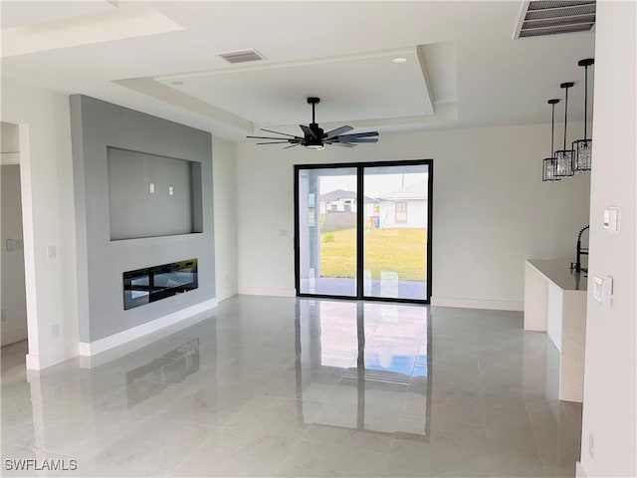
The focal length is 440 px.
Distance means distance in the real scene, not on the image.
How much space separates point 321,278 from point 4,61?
546 centimetres

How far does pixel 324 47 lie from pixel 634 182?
7.74 ft

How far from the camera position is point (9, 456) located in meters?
2.83

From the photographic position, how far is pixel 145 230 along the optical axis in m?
5.93

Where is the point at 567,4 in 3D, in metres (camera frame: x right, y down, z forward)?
(1.50, -1.41, 2.65)

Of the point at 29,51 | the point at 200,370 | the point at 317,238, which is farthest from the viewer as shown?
the point at 317,238

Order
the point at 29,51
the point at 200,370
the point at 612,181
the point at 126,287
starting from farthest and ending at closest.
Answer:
the point at 126,287, the point at 200,370, the point at 29,51, the point at 612,181

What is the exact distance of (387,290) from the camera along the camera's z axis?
24.5 ft

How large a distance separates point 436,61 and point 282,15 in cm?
209

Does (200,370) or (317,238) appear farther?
(317,238)

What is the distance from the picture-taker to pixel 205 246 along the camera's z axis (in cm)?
693

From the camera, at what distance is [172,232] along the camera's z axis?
648cm

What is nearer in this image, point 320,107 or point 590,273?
point 590,273

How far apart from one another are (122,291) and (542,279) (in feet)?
17.0

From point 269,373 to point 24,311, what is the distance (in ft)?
11.1

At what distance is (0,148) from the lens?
15.1 ft

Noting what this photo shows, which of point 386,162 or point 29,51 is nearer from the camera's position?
point 29,51

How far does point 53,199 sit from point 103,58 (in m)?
1.72

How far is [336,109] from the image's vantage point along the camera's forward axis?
19.0ft

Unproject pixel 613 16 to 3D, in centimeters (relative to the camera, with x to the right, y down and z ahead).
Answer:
(133, -100, 198)

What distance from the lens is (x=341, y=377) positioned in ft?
13.4

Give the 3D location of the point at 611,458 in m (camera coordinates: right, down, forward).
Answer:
(1.30, 0.98, 1.96)

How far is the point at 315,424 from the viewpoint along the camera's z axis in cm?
321
